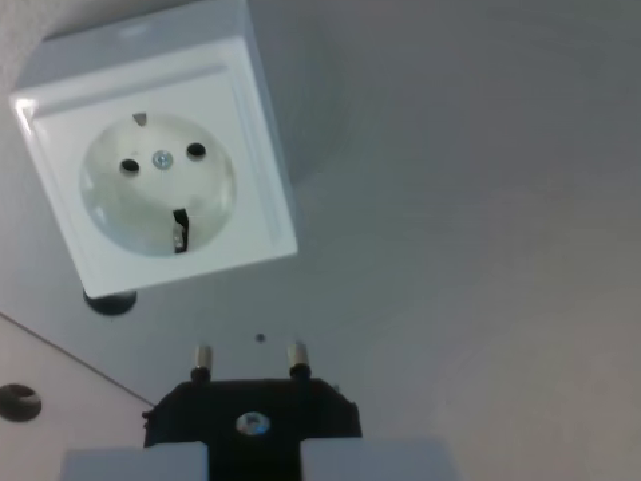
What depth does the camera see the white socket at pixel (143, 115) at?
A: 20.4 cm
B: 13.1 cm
A
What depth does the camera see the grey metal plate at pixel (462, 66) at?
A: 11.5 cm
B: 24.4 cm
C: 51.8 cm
B
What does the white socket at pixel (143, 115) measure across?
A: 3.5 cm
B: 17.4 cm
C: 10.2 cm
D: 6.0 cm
D
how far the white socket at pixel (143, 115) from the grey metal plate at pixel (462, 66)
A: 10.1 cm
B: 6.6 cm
A
